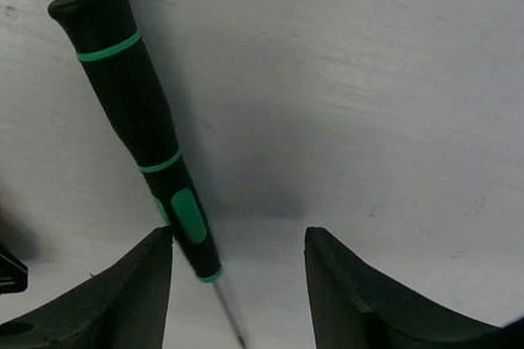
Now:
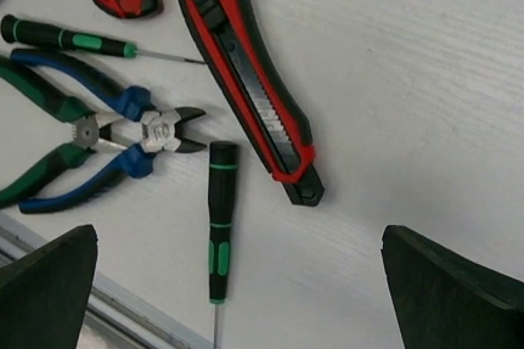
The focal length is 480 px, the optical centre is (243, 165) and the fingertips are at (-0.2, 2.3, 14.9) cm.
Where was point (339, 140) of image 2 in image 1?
[22, 173]
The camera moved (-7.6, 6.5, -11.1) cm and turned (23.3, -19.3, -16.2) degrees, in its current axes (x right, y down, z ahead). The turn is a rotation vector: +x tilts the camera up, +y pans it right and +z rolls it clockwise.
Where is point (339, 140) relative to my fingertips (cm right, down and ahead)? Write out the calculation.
Match in image 1: (22, 173)
Lens distortion: small
With the camera's turn undone = (22, 173) rotated by (-23.3, 19.3, 16.2) degrees = (168, 329)
Parallax in y = 329 - 140 = 189 px
Pixels from centre = 329 - 165 = 164 px
Depth = (focal length × move down - pixels from centre × move ahead) / parallax = (480 × 6.5 - 164 × (-11.1)) / 189 = (3120 - (-1820.4)) / 189 = 4940.4 / 189 = 26.1 cm
Right of the camera = (x - centre x) × depth / focal length = (339 - 243) × 26.1 / 480 = 5.2 cm
Down from the camera = (y - centre y) × depth / focal length = (140 - 165) × 26.1 / 480 = -1.4 cm
From the fingertips = (right, down, depth) - fingertips = (5.2, -1.4, 26.1) - (-0.2, 2.3, 14.9) = (5.4, -3.7, 11.2) cm
If I closed now, would that point be between the fingertips? no
